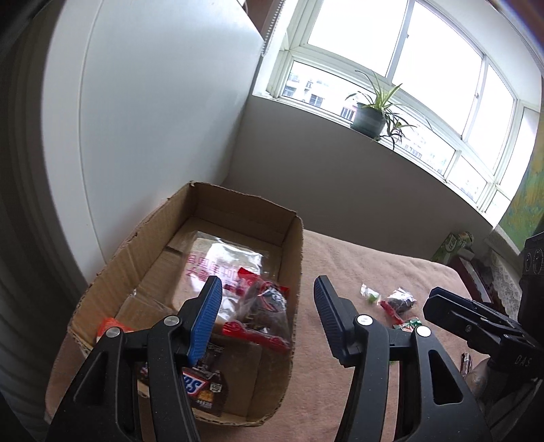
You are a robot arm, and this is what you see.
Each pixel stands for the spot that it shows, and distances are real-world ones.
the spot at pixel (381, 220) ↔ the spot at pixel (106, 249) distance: 90.2 centimetres
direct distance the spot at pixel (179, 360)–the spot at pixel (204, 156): 44.5 centimetres
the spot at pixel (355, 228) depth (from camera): 83.1 centimetres
